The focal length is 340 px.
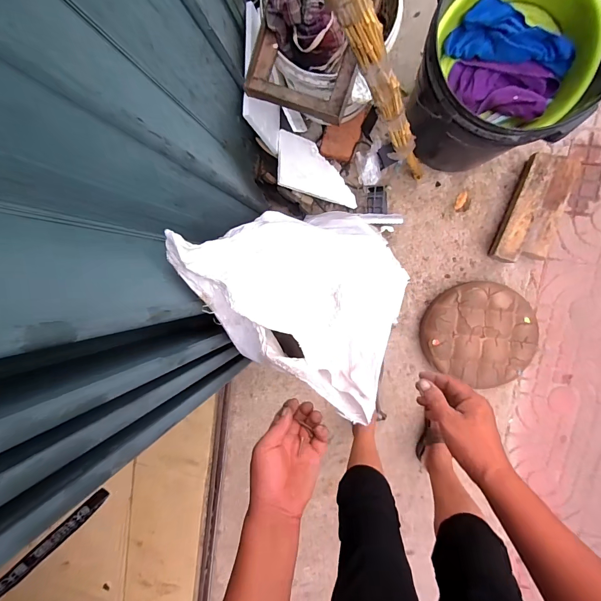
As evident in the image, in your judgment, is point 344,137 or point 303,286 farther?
point 344,137

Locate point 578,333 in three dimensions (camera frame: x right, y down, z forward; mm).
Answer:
(901, 107, 1103)

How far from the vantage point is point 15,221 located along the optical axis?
1.229 ft

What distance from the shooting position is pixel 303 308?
1.867ft

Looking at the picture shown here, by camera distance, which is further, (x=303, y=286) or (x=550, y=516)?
(x=303, y=286)

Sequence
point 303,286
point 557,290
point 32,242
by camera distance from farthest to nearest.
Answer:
point 557,290, point 303,286, point 32,242

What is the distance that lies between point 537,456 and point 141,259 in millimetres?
1340

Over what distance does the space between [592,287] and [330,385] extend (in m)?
1.072

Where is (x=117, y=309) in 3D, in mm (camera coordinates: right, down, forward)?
(-293, 14, 546)

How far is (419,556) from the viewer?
1148 mm

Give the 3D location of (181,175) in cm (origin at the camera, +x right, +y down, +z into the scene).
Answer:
(-19.4, -20.3, 55.4)

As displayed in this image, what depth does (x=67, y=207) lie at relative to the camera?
43.8cm

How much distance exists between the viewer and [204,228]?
73.1 centimetres

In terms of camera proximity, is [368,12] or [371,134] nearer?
[368,12]

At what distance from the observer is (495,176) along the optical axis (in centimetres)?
103.7

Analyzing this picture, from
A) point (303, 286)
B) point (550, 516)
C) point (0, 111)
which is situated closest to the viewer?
point (0, 111)

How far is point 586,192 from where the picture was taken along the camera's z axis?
104.6cm

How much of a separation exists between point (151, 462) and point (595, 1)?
173.2 centimetres

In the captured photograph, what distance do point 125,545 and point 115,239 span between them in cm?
133.6

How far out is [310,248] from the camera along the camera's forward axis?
0.604m

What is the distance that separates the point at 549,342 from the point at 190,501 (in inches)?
54.46

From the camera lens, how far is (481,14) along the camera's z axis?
0.742 metres

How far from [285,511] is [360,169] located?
961mm
